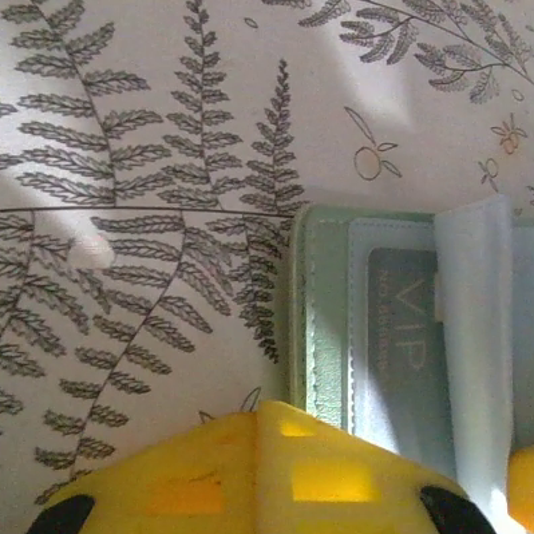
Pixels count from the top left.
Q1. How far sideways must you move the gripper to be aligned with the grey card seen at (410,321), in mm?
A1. Right by 33 millimetres

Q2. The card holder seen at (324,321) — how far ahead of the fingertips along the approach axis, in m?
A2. 0.013 metres

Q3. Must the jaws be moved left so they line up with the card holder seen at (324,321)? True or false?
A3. False

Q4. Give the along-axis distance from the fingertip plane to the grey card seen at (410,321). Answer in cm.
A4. 2.3 centimetres

